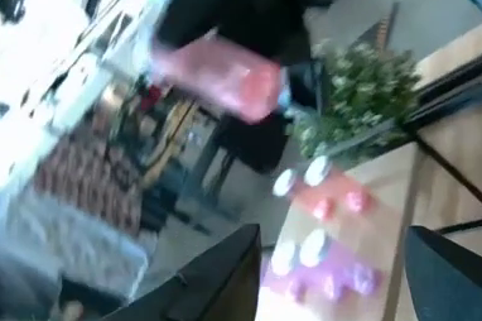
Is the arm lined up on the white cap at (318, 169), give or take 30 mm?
no
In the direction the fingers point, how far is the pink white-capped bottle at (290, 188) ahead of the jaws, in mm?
288 mm
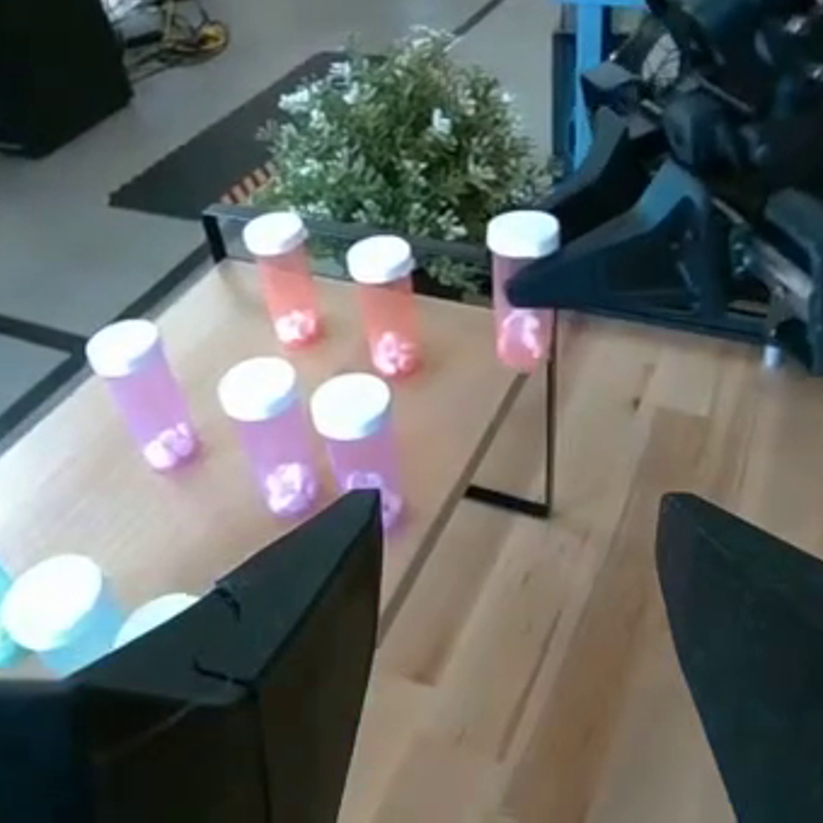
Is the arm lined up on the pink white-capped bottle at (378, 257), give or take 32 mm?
no
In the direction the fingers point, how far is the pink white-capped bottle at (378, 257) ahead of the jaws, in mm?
235 mm
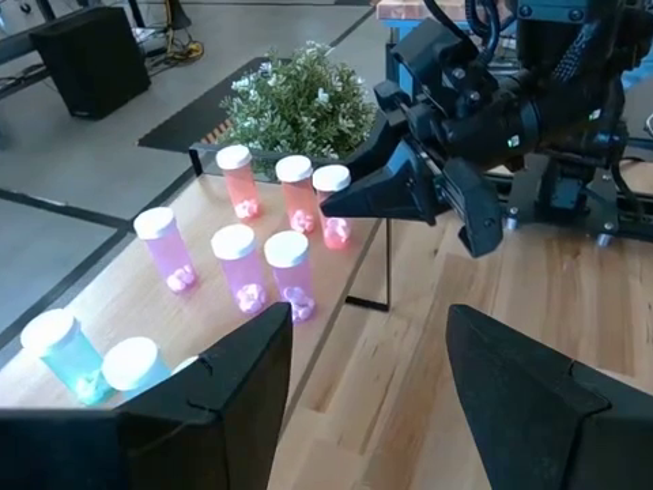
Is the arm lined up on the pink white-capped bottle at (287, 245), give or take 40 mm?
no
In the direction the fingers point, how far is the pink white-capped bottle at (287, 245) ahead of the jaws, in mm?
155 mm
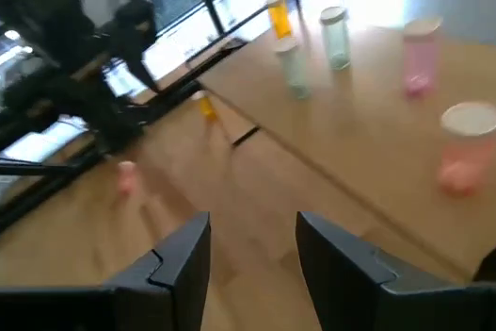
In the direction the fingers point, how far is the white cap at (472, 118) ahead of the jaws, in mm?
78 mm
